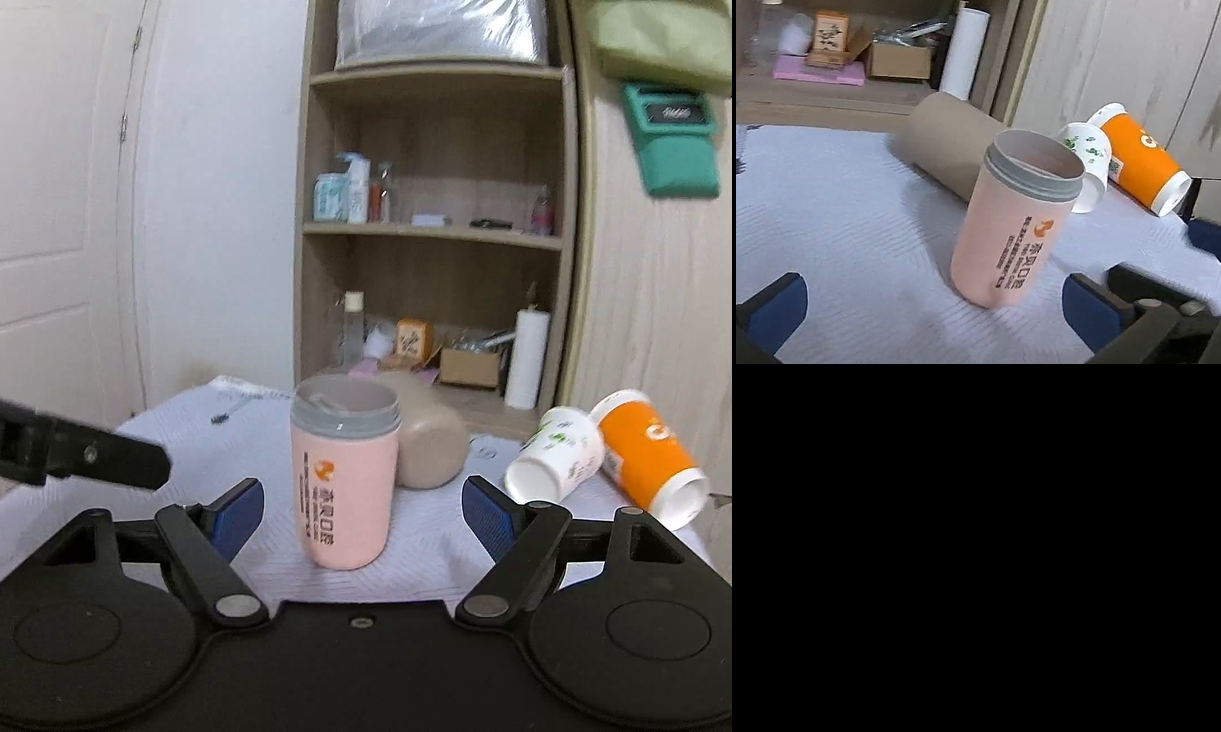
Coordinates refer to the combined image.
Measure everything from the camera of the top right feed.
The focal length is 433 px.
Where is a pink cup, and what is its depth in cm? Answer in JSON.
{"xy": [1011, 220], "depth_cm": 24.3}
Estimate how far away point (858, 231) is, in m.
0.332
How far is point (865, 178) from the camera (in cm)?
39.4
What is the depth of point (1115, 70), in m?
0.716
